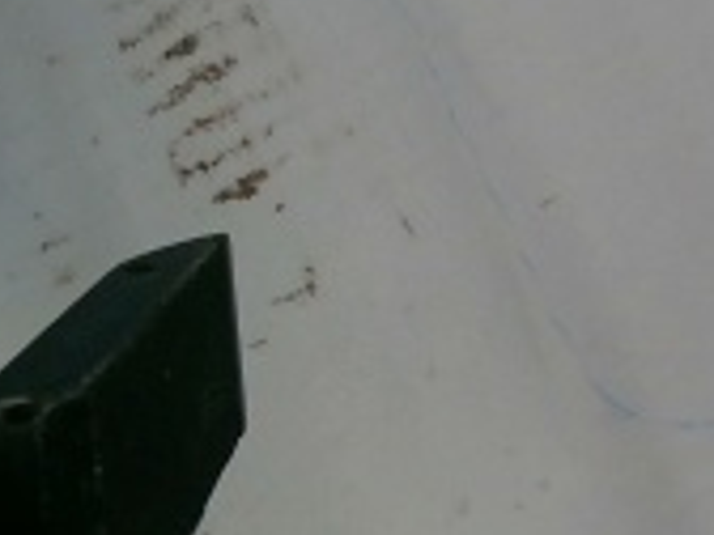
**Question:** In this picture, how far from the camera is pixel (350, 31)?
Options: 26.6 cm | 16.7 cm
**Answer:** 26.6 cm

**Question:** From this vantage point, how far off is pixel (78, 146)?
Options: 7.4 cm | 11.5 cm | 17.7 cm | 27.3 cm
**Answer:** 27.3 cm

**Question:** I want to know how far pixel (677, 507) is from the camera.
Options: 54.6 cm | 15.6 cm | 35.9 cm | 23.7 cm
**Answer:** 23.7 cm

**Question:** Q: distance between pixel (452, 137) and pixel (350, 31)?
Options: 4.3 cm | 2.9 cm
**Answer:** 4.3 cm

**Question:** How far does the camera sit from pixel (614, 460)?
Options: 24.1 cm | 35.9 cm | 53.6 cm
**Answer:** 24.1 cm

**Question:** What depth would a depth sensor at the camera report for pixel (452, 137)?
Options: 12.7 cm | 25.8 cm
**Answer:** 25.8 cm

